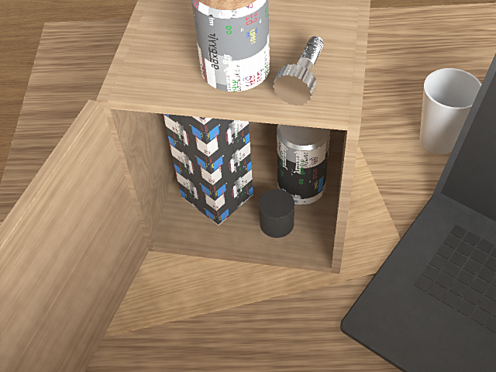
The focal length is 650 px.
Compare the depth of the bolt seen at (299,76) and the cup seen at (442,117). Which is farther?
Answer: the cup
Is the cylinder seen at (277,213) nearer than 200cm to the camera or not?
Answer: yes
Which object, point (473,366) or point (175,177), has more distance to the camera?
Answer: point (175,177)
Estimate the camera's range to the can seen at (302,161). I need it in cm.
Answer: 80.3cm
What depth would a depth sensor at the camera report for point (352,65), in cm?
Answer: 64.9cm
